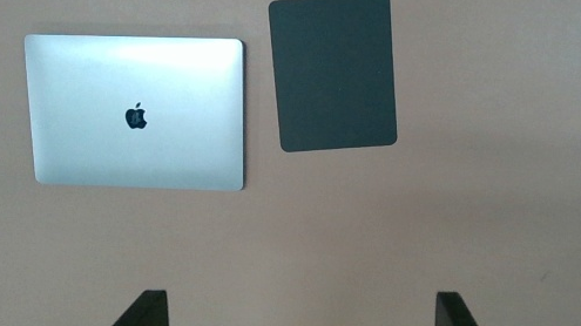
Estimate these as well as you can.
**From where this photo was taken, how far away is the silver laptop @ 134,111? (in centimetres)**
63.4 cm.

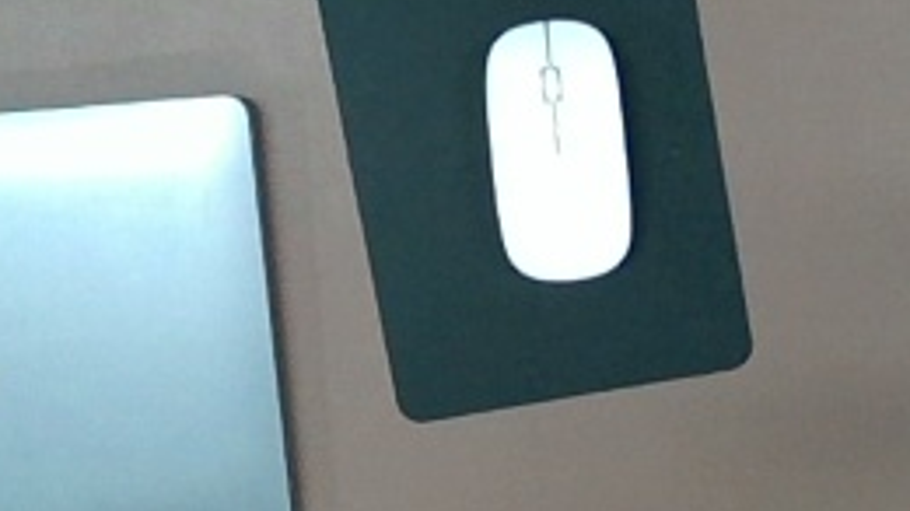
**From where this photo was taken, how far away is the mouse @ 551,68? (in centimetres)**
58.3 cm.

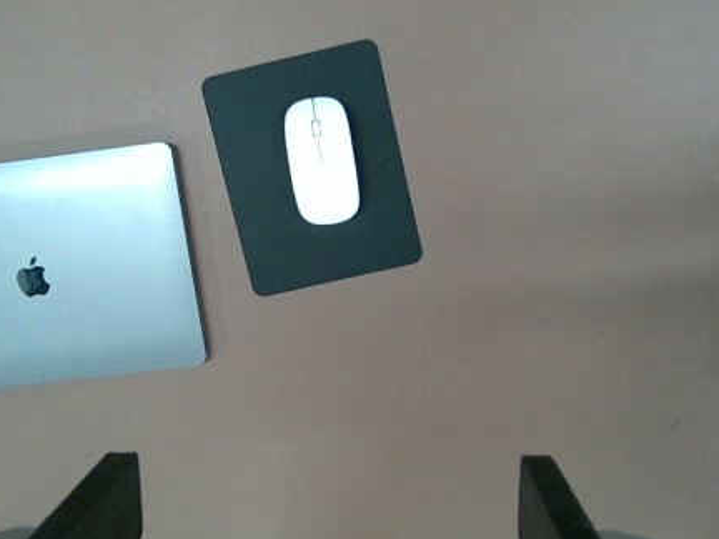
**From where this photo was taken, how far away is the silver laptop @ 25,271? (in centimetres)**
60.2 cm.

